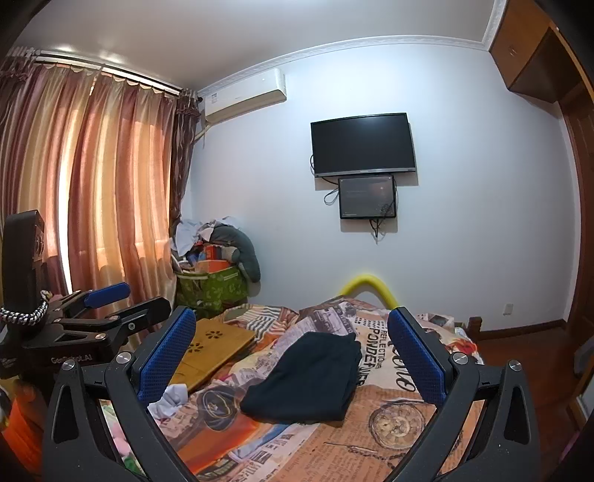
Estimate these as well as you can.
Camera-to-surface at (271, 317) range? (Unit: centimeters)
about 116cm
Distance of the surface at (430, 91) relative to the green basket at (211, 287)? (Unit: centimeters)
about 222cm
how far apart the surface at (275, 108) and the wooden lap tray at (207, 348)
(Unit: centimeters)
about 183cm
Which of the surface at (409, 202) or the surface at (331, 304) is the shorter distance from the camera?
the surface at (331, 304)
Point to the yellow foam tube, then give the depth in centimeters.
(365, 280), 156cm
